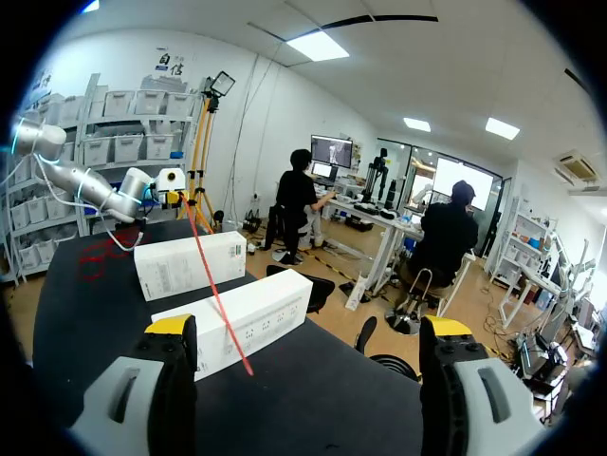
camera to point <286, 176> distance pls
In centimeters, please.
That's 190.6 cm.
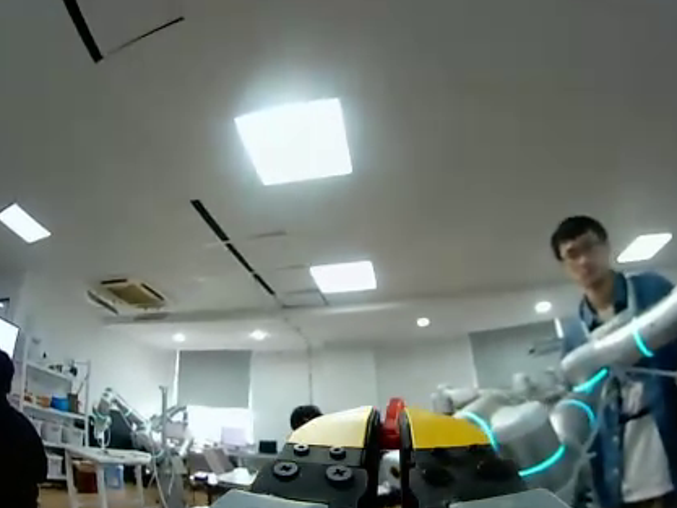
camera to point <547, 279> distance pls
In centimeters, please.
That's 388.0 cm.
